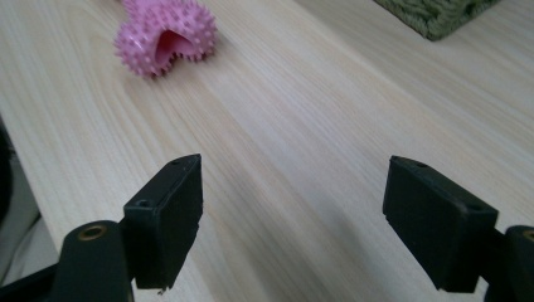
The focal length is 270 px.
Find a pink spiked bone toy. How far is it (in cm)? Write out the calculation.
Pixel: (169, 28)
Endpoints: (116, 38), (214, 38)
Apparent size = 214 - 116 = 98 px
Physical size: about 5.3 cm
Depth = focal length * physical size / apparent size = 270 * 5.3 / 98 = 14.6 cm
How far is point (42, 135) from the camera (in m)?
0.155
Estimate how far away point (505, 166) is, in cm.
13.6
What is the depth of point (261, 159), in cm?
14.3
